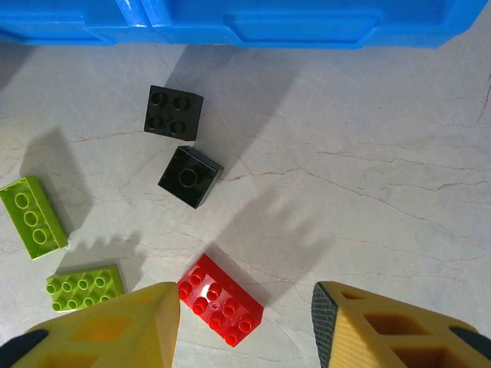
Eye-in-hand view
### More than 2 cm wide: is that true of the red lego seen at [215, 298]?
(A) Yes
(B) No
(A)

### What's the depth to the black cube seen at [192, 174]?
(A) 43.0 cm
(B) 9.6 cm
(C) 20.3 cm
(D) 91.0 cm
(C)

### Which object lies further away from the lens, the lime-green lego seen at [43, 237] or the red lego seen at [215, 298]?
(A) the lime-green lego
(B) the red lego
(A)

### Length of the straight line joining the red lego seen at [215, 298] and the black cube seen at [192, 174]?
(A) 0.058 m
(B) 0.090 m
(B)

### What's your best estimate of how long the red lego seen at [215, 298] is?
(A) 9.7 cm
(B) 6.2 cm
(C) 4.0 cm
(B)

